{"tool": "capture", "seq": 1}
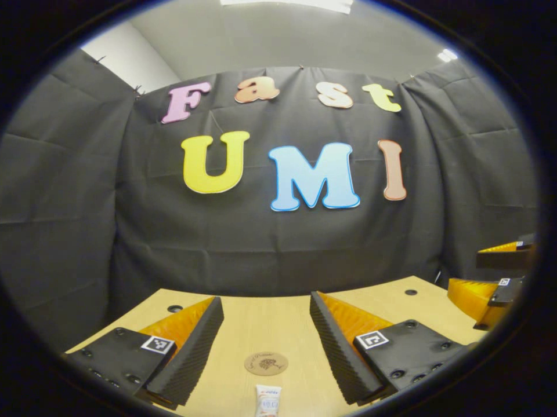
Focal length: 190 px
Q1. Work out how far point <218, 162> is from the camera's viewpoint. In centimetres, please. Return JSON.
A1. {"answer_cm": 85.4}

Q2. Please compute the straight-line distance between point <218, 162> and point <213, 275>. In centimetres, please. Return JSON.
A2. {"answer_cm": 63.1}

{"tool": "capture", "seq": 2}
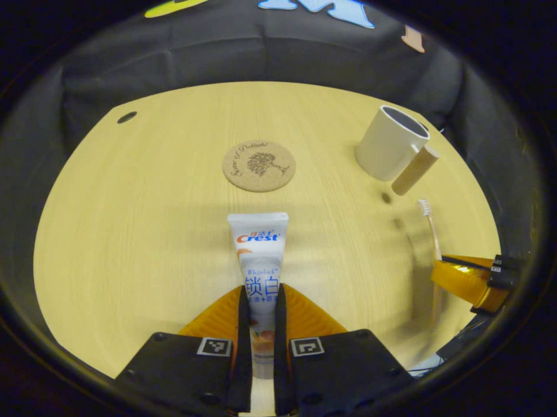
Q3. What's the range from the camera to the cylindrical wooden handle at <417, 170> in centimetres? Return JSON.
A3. {"answer_cm": 16.4}

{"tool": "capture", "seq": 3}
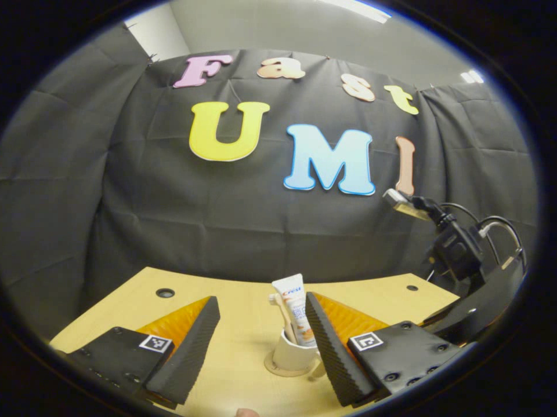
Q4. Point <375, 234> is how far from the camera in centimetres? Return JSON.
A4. {"answer_cm": 79.4}

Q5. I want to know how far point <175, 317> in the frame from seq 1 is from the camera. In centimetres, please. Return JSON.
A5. {"answer_cm": 8.9}

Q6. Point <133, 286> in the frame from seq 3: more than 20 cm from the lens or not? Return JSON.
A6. {"answer": true}

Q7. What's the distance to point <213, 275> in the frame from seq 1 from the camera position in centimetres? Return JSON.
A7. {"answer_cm": 79.5}

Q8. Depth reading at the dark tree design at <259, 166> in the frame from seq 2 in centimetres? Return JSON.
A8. {"answer_cm": 21.8}

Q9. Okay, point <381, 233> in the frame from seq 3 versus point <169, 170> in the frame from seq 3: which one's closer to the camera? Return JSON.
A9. {"answer": "point <169, 170> in the frame from seq 3"}

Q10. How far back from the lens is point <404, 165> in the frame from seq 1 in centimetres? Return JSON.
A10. {"answer_cm": 86.4}

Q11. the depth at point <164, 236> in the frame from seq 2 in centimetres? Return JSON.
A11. {"answer_cm": 16.4}

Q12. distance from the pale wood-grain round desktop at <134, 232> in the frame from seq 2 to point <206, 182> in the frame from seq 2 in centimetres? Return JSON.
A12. {"answer_cm": 10.8}

